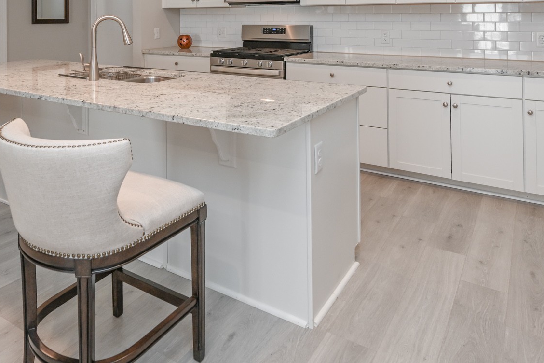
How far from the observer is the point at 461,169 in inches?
139

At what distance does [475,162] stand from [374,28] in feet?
4.93

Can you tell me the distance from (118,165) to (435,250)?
6.16 feet

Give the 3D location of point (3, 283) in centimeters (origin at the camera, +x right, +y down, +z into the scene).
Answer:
(-120, 45, 233)

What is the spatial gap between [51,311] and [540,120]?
2.86 m

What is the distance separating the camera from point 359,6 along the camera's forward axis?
4314 mm

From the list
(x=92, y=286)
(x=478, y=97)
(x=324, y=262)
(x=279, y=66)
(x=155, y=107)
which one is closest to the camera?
(x=92, y=286)

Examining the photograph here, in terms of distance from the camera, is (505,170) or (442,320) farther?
(505,170)

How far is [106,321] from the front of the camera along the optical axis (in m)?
2.06

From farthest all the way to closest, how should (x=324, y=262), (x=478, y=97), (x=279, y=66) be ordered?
(x=279, y=66) > (x=478, y=97) > (x=324, y=262)

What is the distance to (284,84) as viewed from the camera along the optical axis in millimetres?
2436

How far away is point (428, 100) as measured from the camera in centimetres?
352

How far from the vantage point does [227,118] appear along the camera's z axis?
1.60 metres

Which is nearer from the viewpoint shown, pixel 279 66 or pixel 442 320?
pixel 442 320

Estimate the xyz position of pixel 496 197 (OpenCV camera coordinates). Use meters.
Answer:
(1.50, 0.10, 3.47)

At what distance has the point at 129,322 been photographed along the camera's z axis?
6.73ft

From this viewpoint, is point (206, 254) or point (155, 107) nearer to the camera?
point (155, 107)

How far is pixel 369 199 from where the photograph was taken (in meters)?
3.44

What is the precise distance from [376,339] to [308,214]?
52 centimetres

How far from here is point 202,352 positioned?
5.97 feet

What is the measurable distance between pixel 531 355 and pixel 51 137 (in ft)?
8.20

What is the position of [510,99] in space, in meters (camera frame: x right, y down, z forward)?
(1.49, -0.52, 3.22)

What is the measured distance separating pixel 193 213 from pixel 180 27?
4229 millimetres
